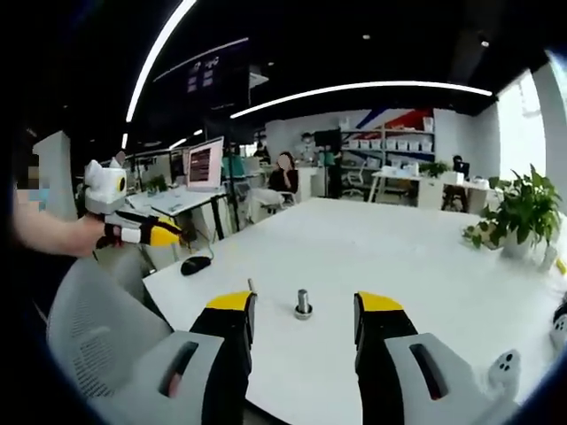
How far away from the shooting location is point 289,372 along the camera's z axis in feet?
0.69

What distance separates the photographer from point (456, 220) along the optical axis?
0.73m

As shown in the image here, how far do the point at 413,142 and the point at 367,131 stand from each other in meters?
1.36

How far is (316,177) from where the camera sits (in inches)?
162.43

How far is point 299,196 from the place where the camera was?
147.55 inches

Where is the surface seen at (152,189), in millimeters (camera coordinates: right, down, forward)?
(-2399, -357, 2386)

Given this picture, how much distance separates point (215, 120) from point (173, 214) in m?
0.54

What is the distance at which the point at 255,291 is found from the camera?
1.340 feet

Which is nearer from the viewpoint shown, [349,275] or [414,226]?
[349,275]

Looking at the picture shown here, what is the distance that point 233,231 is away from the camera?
8.201 ft

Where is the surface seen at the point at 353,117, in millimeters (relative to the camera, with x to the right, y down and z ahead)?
(1652, -2806, 4899)

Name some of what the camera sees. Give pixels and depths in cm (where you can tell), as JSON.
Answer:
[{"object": "stud", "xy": [303, 304], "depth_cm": 32.5}, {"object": "small bolt", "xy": [251, 285], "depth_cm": 37.9}, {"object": "black mouse", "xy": [195, 264], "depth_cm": 50.0}, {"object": "grey mesh chair", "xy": [97, 328]}]

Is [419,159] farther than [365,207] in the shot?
Yes

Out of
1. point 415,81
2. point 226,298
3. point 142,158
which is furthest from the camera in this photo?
point 142,158

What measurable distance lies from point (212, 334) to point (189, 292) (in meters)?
0.45

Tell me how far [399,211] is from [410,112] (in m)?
4.77

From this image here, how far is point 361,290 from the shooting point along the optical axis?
0.40 meters

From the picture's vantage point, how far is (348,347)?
25.1cm
